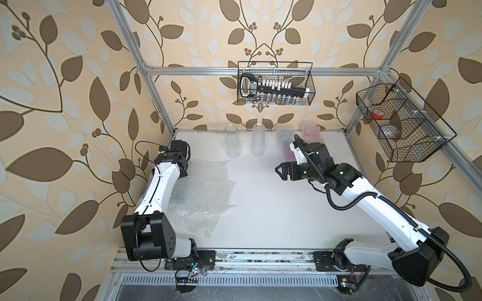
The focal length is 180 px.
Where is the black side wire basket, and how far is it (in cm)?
(397, 116), 81.6 cm
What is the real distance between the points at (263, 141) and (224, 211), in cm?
41.6
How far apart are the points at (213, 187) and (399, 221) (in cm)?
74.7
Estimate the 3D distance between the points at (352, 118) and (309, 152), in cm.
80.1
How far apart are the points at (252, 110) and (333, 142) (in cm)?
53.3
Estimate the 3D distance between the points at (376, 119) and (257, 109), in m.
0.617
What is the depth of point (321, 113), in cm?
116.5
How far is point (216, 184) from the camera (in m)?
0.964
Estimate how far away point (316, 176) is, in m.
0.585
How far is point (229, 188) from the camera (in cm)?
95.5
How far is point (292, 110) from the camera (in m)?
1.147
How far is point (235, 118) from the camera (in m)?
1.193
